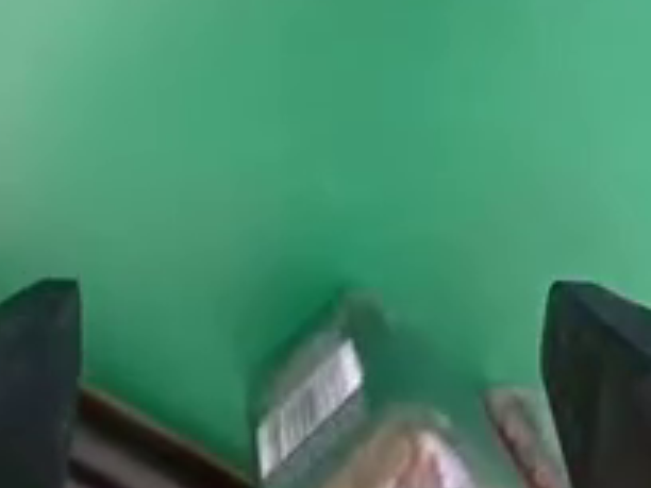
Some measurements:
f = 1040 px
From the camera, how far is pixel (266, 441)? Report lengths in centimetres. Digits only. 21.9
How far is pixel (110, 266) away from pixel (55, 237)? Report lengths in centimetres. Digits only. 1.5
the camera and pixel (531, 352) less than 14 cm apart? no
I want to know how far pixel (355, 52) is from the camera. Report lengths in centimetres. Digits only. 24.6
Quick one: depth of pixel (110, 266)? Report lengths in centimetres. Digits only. 25.4
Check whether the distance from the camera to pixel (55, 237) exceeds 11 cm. yes
